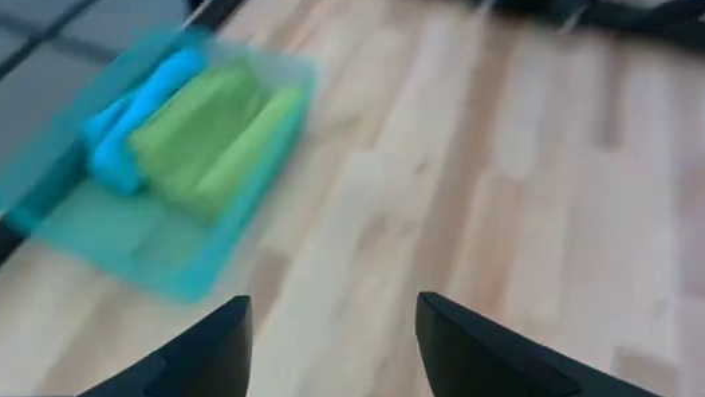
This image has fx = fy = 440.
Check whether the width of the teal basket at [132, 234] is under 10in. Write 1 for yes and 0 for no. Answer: 1
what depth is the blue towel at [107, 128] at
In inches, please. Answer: 15.5in
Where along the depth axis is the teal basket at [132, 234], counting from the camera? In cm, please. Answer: 38.7cm
